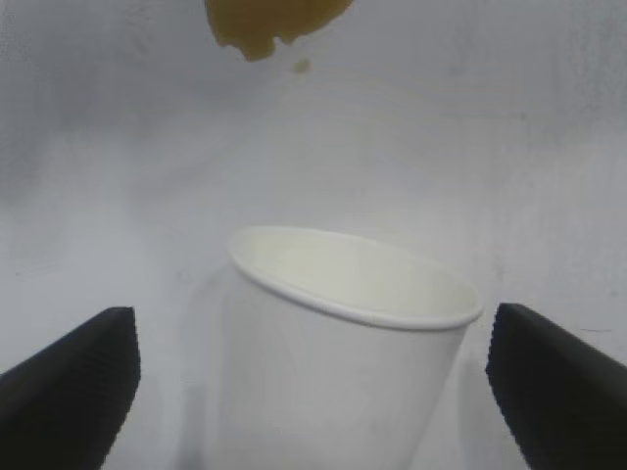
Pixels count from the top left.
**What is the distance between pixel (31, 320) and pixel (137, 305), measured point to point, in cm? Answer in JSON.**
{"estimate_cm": 4.3}

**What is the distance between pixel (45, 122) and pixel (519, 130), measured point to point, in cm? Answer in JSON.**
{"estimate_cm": 16.7}

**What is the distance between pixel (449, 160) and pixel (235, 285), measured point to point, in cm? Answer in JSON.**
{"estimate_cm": 8.1}

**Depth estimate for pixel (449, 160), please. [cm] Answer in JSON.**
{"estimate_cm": 15.9}

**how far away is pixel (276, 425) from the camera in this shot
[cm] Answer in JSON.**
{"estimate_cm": 16.6}

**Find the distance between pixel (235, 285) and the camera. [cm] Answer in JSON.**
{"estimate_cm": 17.1}

